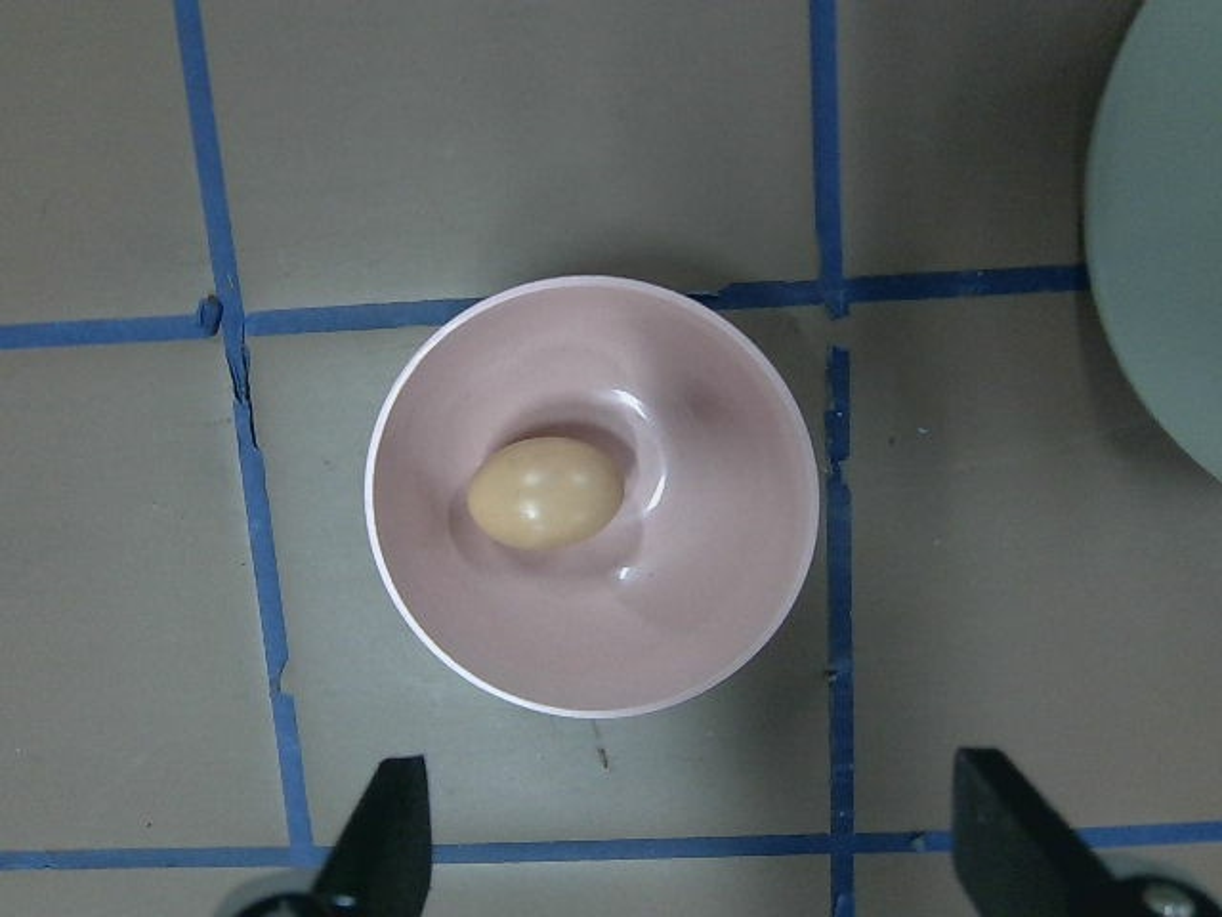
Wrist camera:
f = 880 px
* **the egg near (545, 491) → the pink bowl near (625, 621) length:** 5.9 centimetres
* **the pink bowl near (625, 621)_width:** 14.7 centimetres
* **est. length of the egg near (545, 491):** 5.7 centimetres
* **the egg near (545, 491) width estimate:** 4.1 centimetres
